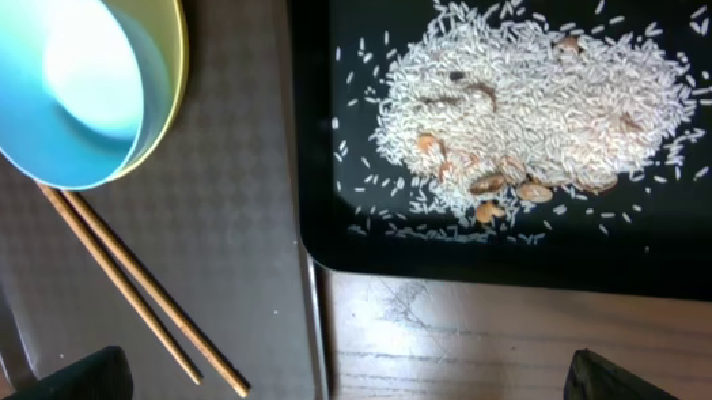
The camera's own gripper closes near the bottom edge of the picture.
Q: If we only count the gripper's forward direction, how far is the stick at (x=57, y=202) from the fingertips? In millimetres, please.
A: 232 mm
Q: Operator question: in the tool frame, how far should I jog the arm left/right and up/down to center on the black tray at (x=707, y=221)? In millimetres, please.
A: right: 197 mm / down: 25 mm
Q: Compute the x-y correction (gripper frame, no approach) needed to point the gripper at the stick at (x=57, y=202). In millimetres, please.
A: left: 215 mm / down: 49 mm
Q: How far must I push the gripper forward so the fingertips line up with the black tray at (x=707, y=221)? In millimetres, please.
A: 146 mm
